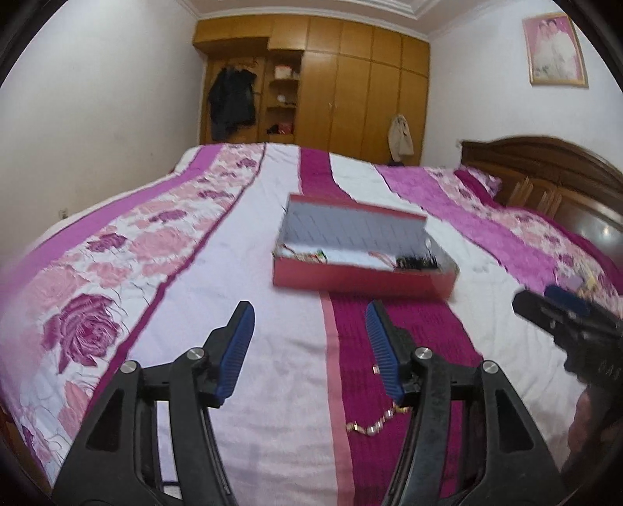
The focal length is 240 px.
distance camera point (x=174, y=243)
(Unit: cm) Tell me briefly.
In camera coordinates, point (x=174, y=243) has a depth of 36.5 cm.

Can you tell how far point (x=315, y=223) is from the camera in cm? Tell me briefly.
Point (x=315, y=223) lies at roughly 42.9 cm from the camera.

From where this photo was taken, how far away is point (x=299, y=213) in cm? Tell me briefly.
In this image, the depth of point (x=299, y=213) is roughly 42.0 cm.

whether point (x=299, y=369) is farther from the viewer than point (x=249, y=50)
no

Point (x=435, y=82) is how far from the camera in cm? Tell me briefly.
The depth of point (x=435, y=82) is 204.1 cm.

